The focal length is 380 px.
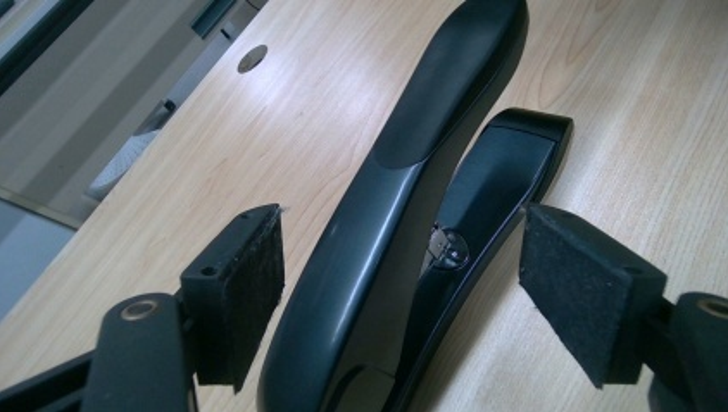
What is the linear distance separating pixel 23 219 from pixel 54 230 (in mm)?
85

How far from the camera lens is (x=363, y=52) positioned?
368 millimetres

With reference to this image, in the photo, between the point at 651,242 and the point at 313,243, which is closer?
the point at 651,242

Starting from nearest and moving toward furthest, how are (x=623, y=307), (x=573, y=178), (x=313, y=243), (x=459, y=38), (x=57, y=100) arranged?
(x=623, y=307) < (x=459, y=38) < (x=573, y=178) < (x=313, y=243) < (x=57, y=100)

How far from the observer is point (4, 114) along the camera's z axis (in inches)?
42.11

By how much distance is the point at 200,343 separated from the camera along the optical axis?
0.234 feet

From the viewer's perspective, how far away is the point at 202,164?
16.00 inches

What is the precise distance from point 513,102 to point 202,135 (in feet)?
1.139

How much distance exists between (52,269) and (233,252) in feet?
1.711

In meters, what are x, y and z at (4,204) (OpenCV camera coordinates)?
(-1.063, -0.005, 1.101)

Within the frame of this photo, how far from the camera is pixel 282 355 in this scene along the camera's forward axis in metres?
0.142

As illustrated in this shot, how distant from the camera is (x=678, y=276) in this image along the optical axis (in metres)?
0.163

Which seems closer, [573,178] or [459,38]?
[459,38]

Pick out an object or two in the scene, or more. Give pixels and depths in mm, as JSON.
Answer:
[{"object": "stapler", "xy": [404, 207], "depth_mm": 140}]

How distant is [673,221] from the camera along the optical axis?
174 millimetres

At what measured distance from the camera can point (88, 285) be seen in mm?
397

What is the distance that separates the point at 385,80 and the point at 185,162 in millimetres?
252

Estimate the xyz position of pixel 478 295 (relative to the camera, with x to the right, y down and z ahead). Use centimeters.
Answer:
(6.1, 4.8, 20.0)
